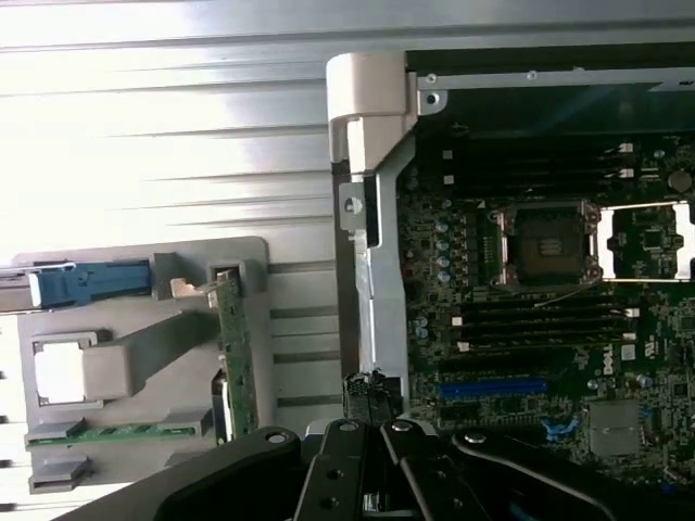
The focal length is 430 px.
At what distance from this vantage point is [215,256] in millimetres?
371

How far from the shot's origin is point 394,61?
0.670ft

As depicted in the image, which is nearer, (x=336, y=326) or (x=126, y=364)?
(x=126, y=364)

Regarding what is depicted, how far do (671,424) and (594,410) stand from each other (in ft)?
0.24

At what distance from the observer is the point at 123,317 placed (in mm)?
367

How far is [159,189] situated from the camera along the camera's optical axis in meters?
0.37

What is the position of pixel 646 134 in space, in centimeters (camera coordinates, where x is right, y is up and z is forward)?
(25.4, 11.1, 35.8)

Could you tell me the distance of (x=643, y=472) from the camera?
37.2 centimetres

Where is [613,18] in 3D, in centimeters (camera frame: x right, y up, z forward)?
(23.1, 21.4, 36.7)

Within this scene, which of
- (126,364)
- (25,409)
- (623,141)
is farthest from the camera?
(25,409)

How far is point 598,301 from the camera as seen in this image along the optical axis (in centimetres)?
36.2

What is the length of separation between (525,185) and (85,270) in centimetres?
32.9

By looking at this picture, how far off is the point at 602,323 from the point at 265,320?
0.29 metres

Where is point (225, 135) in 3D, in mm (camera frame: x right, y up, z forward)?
(-106, 114, 371)

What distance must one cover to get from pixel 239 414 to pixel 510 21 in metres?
0.39

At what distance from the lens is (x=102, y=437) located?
1.138ft

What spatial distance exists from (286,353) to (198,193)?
0.526ft

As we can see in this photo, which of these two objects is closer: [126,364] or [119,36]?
[126,364]

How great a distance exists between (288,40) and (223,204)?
15.3 cm

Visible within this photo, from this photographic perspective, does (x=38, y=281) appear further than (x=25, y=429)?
No

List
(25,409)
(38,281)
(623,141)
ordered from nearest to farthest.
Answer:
1. (38,281)
2. (623,141)
3. (25,409)

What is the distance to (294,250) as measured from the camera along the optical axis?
37.6cm

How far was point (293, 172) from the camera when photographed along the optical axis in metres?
0.37
